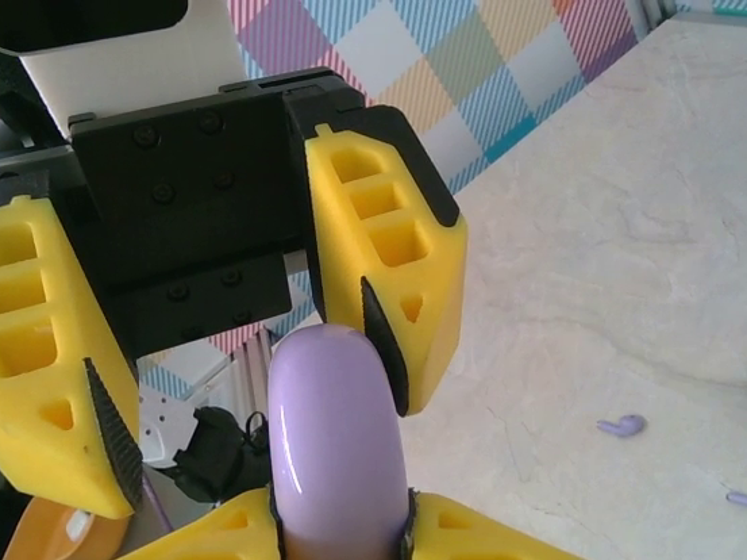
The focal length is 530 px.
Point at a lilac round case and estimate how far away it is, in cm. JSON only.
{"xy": [339, 480], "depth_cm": 7.3}
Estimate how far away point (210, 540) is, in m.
0.073
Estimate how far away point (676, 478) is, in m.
0.373
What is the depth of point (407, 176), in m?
0.114
